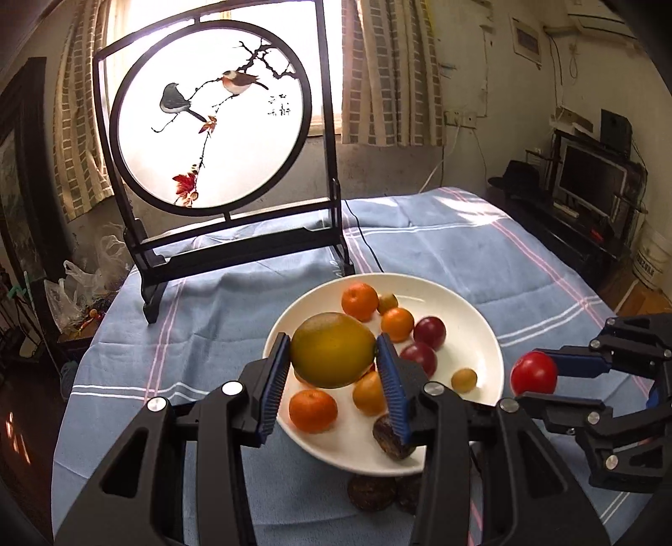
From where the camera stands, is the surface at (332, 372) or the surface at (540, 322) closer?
The surface at (332, 372)
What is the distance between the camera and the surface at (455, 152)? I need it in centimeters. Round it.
~102 cm
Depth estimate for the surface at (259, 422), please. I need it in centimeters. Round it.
~7 cm
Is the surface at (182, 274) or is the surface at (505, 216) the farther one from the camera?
The surface at (505, 216)
